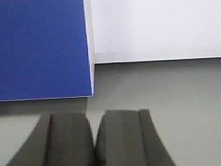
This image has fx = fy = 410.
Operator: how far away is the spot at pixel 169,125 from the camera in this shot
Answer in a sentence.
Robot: The camera sees the spot at pixel 169,125 at a depth of 1.55 meters.
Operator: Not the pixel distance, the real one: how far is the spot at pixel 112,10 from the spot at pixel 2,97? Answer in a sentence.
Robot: The vector from the spot at pixel 112,10 to the spot at pixel 2,97 has a length of 0.60 meters.
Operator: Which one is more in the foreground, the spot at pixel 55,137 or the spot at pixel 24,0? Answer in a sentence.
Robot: Out of the spot at pixel 55,137 and the spot at pixel 24,0, closest to the camera is the spot at pixel 55,137.
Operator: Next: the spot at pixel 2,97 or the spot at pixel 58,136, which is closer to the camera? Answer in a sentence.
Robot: Between the spot at pixel 2,97 and the spot at pixel 58,136, the one more in the foreground is the spot at pixel 58,136.
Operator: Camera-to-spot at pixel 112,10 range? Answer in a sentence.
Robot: The estimated depth of the spot at pixel 112,10 from the camera is 1.78 meters.
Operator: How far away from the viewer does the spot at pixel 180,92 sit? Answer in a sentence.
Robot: The spot at pixel 180,92 has a depth from the camera of 1.73 meters.
